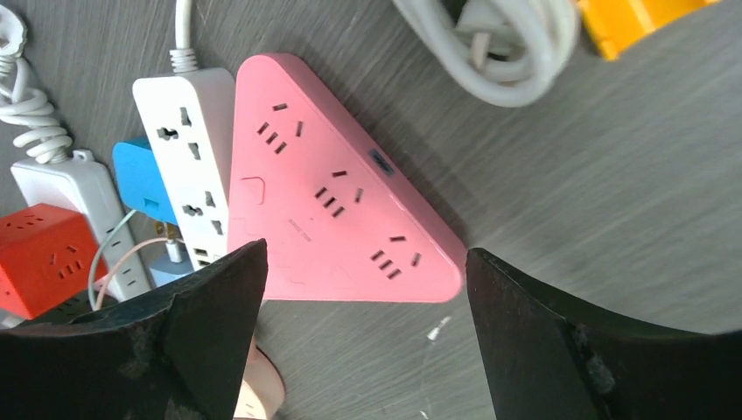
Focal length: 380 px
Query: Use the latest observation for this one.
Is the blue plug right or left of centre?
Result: left
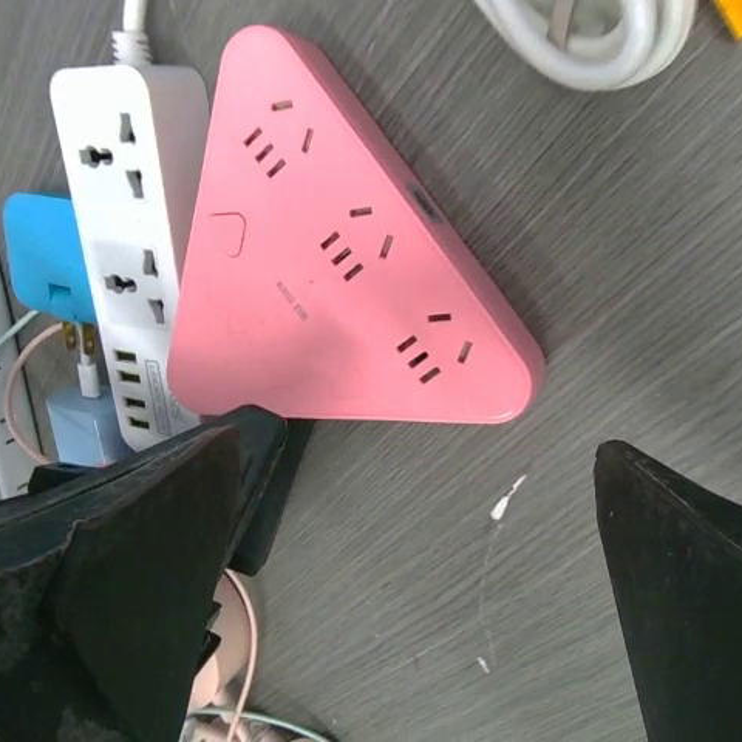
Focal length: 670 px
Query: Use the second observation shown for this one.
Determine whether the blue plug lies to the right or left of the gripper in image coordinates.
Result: left
